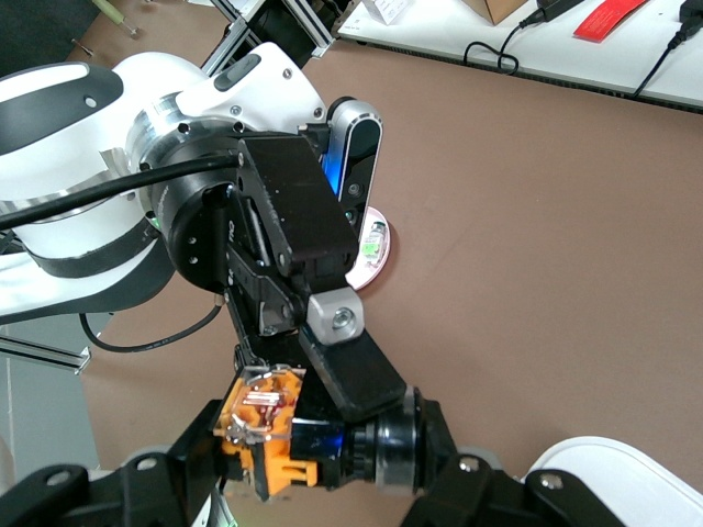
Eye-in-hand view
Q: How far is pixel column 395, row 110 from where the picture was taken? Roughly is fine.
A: 92 cm
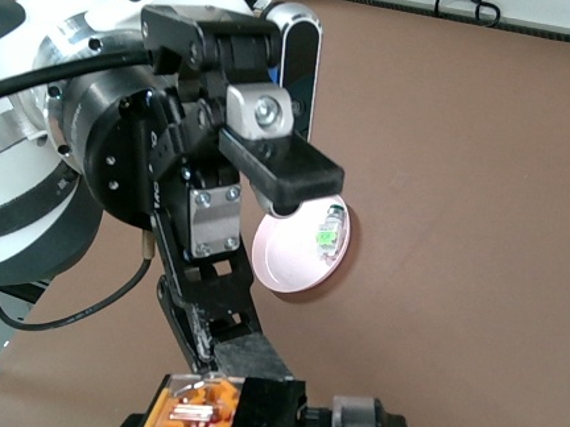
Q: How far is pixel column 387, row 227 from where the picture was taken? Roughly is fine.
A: 74 cm
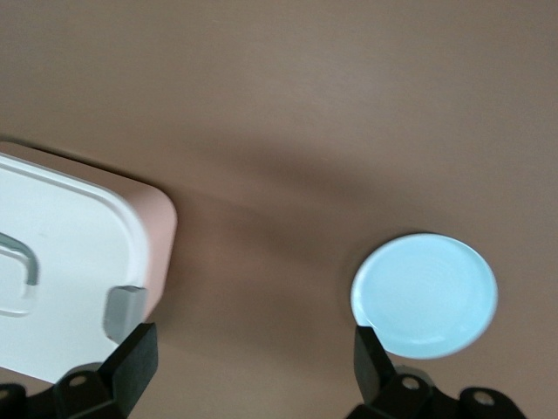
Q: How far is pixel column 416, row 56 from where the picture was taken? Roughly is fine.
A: 39 cm
